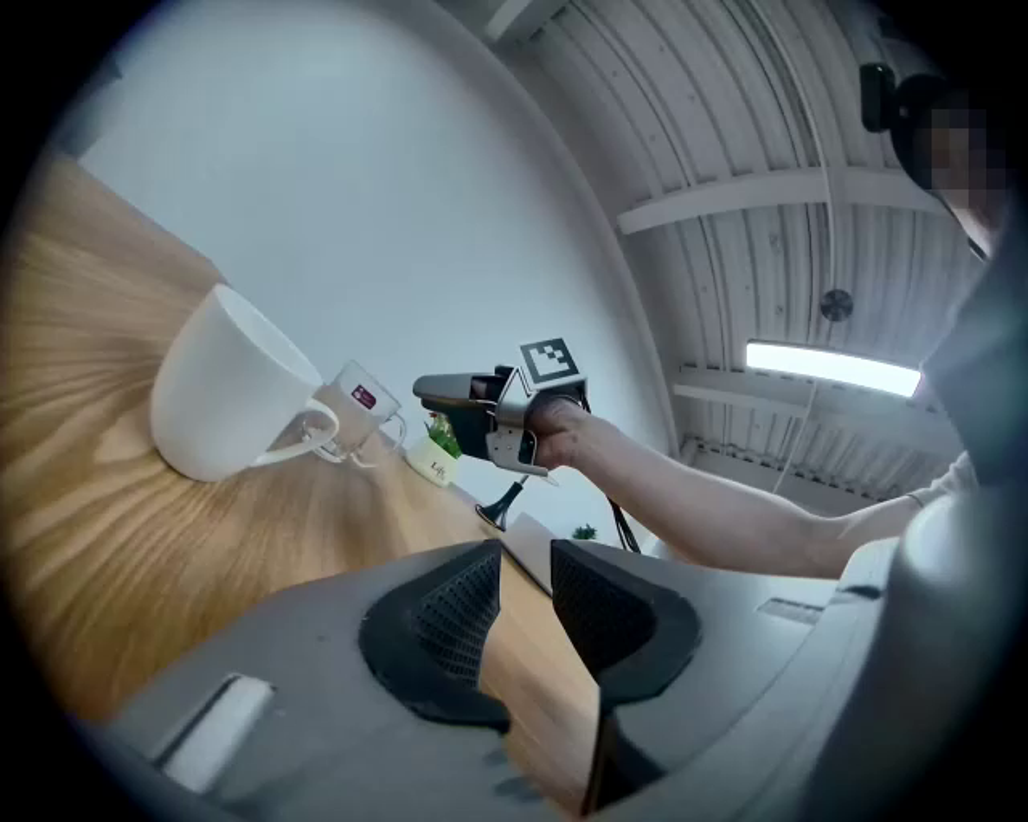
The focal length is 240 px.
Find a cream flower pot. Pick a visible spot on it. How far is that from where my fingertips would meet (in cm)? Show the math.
Where the fingertips would meet: at (534, 523), depth ≈ 11.0 cm
Cream flower pot: at (426, 458), depth ≈ 53.3 cm
Forward = object depth − fingertip depth = 53.3 − 11.0 = 42.3 cm
Right of the fingertips ≈ -21.8 cm
Down from the fingertips ≈ 5.4 cm
Total distance = √(forward² + right² + down²) = √(42.3² + (-21.8)² + 5.4²) = 47.9 cm
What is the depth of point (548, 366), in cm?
26.2
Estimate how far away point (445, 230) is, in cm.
101.7
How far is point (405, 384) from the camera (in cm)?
105.0
